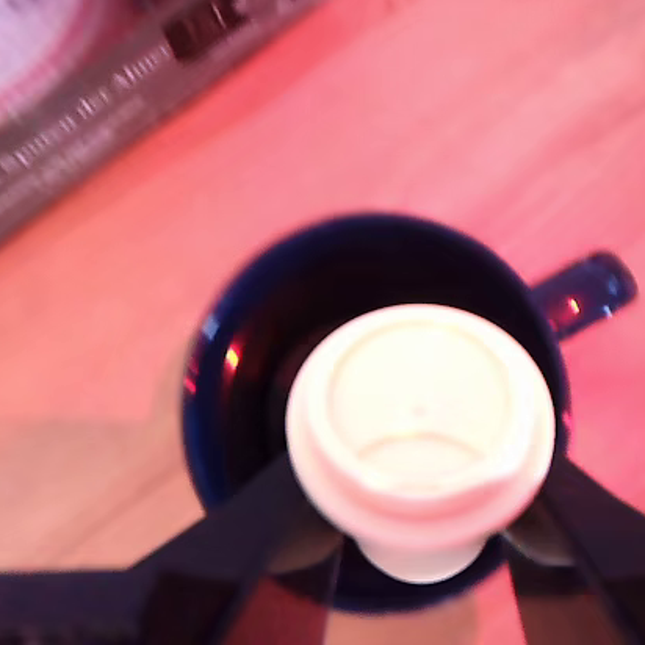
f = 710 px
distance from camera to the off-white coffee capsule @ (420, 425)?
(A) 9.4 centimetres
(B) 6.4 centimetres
A
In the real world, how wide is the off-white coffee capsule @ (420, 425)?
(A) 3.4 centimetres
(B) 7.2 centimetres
A
